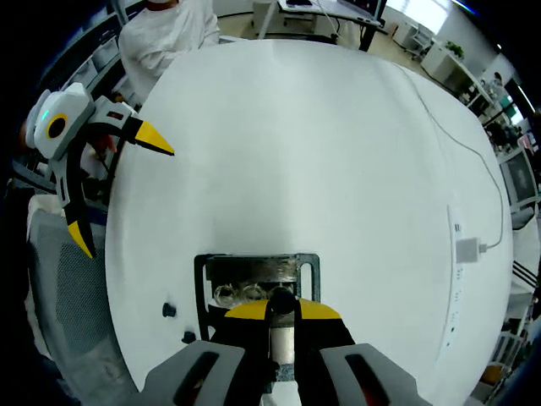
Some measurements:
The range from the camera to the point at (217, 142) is 214 mm.
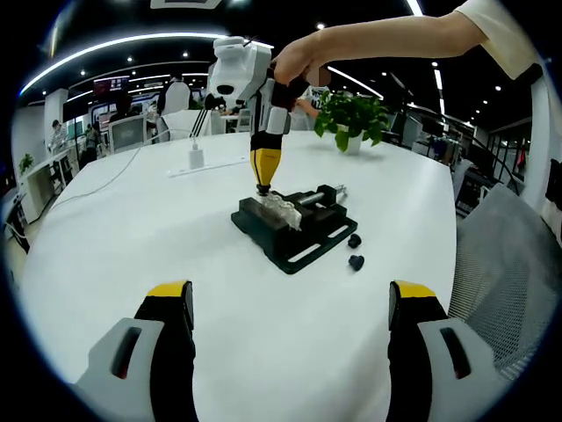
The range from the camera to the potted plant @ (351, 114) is 676 mm.
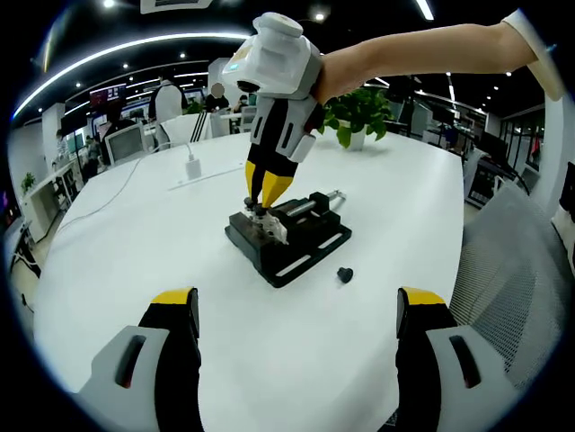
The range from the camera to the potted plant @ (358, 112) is 643 mm.
